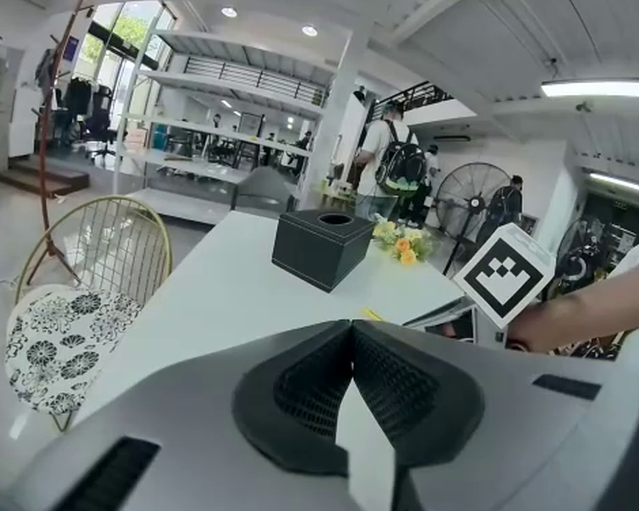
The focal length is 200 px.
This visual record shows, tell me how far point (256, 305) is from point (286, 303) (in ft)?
0.137

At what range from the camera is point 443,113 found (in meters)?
2.995

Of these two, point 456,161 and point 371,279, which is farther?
point 456,161

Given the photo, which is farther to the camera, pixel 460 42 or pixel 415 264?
pixel 460 42

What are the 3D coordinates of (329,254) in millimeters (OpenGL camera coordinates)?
(15, 1, -312)

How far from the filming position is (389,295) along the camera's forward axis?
1.235 ft

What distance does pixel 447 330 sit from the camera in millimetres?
192

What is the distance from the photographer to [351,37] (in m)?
1.547

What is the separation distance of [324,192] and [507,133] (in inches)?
144.91

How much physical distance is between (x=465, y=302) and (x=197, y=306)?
314 millimetres

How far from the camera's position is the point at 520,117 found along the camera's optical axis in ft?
6.359

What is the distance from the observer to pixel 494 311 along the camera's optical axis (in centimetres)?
13.8

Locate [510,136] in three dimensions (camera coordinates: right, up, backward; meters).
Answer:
(3.473, 2.096, -2.366)

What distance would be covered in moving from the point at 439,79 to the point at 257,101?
2.429 m

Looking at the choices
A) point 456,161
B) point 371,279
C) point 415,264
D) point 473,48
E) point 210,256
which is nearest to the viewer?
point 210,256

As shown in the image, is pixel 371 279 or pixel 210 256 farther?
pixel 371 279

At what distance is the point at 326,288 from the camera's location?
337 millimetres

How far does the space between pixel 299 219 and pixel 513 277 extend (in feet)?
0.952

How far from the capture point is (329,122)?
199.3 cm

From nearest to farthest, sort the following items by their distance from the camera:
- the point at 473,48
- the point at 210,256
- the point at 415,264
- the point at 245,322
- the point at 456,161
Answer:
1. the point at 245,322
2. the point at 210,256
3. the point at 415,264
4. the point at 473,48
5. the point at 456,161

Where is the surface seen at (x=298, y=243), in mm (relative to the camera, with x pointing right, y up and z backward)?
(-34, 18, -334)

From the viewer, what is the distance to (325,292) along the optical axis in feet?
1.120

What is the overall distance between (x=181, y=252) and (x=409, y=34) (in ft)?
10.534
